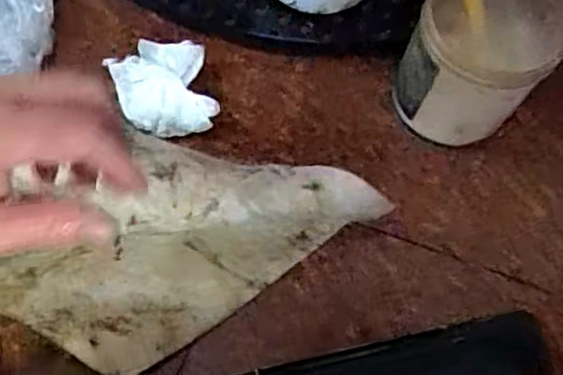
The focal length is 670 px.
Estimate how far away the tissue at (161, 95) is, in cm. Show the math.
Edges: (118, 102), (218, 102)
Actual size ~ 6.8 cm
Size in the image = 218 - 118 = 100 px
Depth = focal length * actual size / size in the image = 670 * 6.8 / 100 = 45.6 cm
